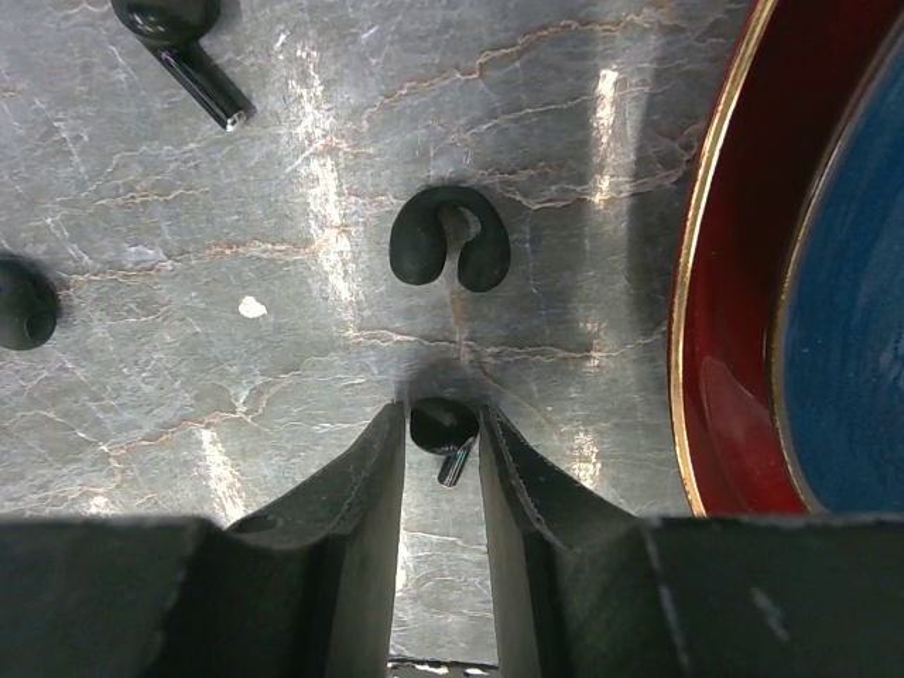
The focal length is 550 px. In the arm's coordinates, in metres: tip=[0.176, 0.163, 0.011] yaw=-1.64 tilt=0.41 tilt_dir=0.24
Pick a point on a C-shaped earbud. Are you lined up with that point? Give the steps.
C-shaped earbud: at (418, 233)
Where the gripper would land: (442, 417)
Gap right in the picture: about -0.003 m
Gap up in the picture: about 0.053 m
Picture right, in the arm's axes = (cos(yaw), sin(yaw)) = (cos(-1.64), sin(-1.64)) = (-0.069, -0.998)
Picture up, in the arm's axes = (-sin(yaw), cos(yaw)) = (0.998, -0.069)
Move = gap right * picture right + gap up * picture up = -0.003 * (-0.069, -0.998) + 0.053 * (0.998, -0.069) = (0.053, -0.001) m
New position = tip + move = (0.176, 0.163) + (0.053, -0.001) = (0.229, 0.162) m
Length of the move = sqrt(0.053^2 + (-0.001)^2) = 0.053 m
Lined up (within 0.02 m)? 0.053 >= 0.02, so no
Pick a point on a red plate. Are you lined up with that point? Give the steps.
Red plate: at (805, 52)
Where the gripper would land: (442, 417)
Gap right in the picture: about 0.063 m
Gap up in the picture: about 0.087 m
Picture right, in the arm's axes = (cos(yaw), sin(yaw)) = (cos(-1.64), sin(-1.64)) = (-0.069, -0.998)
Picture up, in the arm's axes = (-sin(yaw), cos(yaw)) = (0.998, -0.069)
Move = gap right * picture right + gap up * picture up = 0.063 * (-0.069, -0.998) + 0.087 * (0.998, -0.069) = (0.082, -0.069) m
New position = tip + move = (0.176, 0.163) + (0.082, -0.069) = (0.258, 0.094) m
Length of the move = sqrt(0.082^2 + (-0.069)^2) = 0.107 m
Lined up (within 0.02 m)? 0.107 >= 0.02, so no
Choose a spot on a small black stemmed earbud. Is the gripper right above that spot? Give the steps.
Small black stemmed earbud: at (171, 27)
Where the gripper would land: (442, 417)
Gap right in the picture: about -0.049 m
Gap up in the picture: about 0.092 m
Picture right, in the arm's axes = (cos(yaw), sin(yaw)) = (cos(-1.64), sin(-1.64)) = (-0.069, -0.998)
Picture up, in the arm's axes = (-sin(yaw), cos(yaw)) = (0.998, -0.069)
Move = gap right * picture right + gap up * picture up = -0.049 * (-0.069, -0.998) + 0.092 * (0.998, -0.069) = (0.095, 0.043) m
New position = tip + move = (0.176, 0.163) + (0.095, 0.043) = (0.271, 0.206) m
Length of the move = sqrt(0.095^2 + 0.043^2) = 0.104 m
Lined up (within 0.02 m)? 0.104 >= 0.02, so no
